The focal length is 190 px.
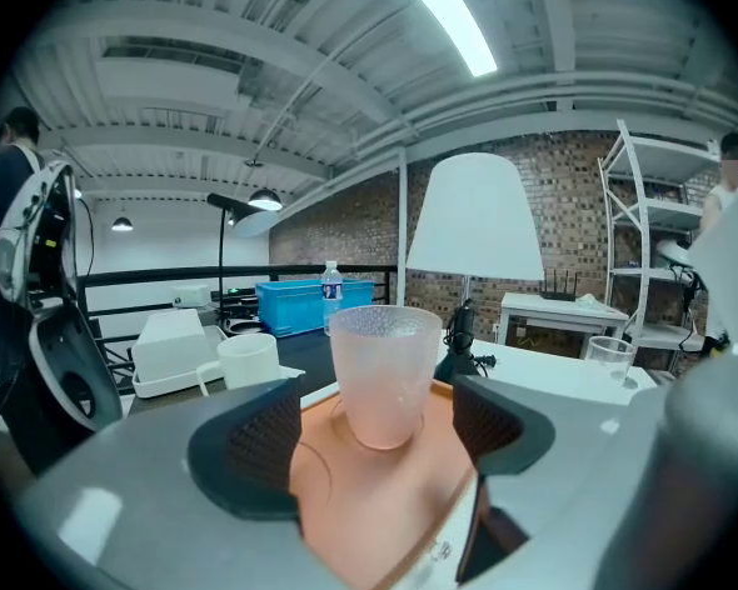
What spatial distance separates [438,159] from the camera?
191.4 centimetres

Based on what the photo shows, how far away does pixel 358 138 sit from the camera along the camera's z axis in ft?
7.124

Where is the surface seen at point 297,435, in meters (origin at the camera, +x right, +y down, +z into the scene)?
(-0.035, 0.068, 0.077)

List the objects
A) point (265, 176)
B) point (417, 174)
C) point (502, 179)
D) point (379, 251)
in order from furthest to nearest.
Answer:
point (265, 176) > point (379, 251) > point (417, 174) > point (502, 179)

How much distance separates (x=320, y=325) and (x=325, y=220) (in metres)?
3.394

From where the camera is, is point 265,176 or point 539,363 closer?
point 539,363

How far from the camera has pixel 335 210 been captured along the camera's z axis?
331.5 centimetres

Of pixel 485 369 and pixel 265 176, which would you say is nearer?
pixel 485 369

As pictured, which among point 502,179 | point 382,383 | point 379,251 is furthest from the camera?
point 379,251

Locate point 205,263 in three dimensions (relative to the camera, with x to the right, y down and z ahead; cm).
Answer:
(-386.7, -71.7, 366.3)

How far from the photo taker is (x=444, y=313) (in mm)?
2114

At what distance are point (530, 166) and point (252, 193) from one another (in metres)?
5.537

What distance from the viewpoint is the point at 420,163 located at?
2.079 metres

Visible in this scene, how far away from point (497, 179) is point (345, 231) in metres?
3.174

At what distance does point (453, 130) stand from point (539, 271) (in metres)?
2.548

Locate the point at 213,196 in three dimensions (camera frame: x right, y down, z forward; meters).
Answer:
(-0.558, -0.343, 0.517)

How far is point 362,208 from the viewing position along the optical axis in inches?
112.70

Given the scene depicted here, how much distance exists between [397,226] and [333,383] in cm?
241.9

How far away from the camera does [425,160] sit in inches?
79.92

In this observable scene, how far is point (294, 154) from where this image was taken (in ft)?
9.159

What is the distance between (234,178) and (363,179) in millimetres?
3185

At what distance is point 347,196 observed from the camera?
10.129 ft

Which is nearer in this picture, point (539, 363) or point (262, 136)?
point (539, 363)
